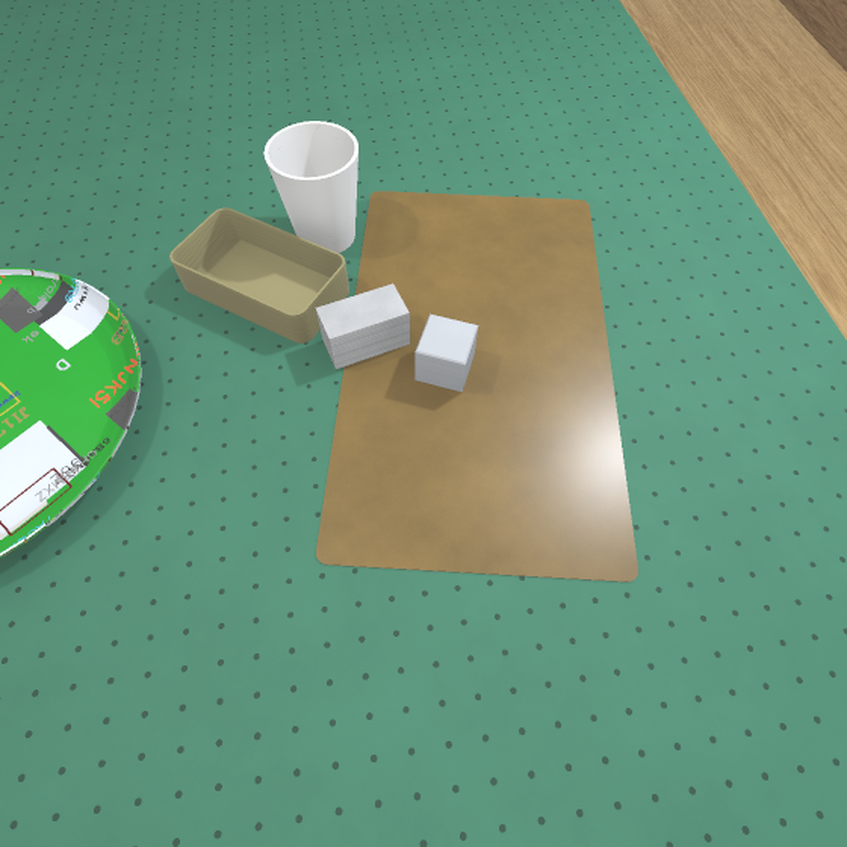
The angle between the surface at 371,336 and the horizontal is 90 deg.
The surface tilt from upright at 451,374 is 0 deg.
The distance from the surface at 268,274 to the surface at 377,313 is 13.0 cm.
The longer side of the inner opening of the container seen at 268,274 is 12.7 cm.
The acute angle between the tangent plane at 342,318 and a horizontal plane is 0 deg.
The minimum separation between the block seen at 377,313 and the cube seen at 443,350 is 1.5 cm.
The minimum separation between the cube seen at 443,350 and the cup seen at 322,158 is 12.3 cm.
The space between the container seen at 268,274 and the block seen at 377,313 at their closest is 0.8 cm.
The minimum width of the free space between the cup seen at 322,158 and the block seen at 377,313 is 8.1 cm.
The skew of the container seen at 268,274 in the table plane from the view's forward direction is 62 deg.
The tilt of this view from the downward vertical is 30 deg.
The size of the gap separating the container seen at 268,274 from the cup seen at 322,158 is 1.1 cm.
